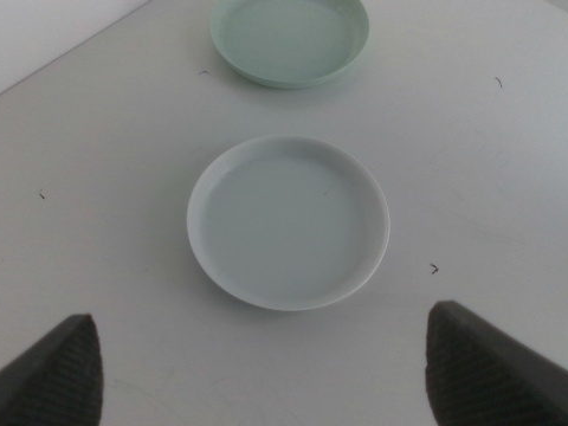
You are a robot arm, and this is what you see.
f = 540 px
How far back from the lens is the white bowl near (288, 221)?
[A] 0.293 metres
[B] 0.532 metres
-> B
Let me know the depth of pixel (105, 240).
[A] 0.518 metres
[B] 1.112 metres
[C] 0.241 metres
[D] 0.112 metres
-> A
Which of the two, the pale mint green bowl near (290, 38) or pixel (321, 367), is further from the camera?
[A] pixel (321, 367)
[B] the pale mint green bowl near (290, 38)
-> B
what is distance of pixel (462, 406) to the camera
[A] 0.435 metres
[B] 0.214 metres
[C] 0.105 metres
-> C
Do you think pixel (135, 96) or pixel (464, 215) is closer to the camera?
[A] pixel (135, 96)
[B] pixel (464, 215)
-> B
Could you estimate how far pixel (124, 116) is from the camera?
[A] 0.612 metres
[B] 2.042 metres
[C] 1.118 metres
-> A
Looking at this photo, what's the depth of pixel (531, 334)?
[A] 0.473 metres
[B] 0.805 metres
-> A
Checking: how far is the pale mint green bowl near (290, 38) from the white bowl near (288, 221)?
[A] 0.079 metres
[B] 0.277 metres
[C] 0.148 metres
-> B
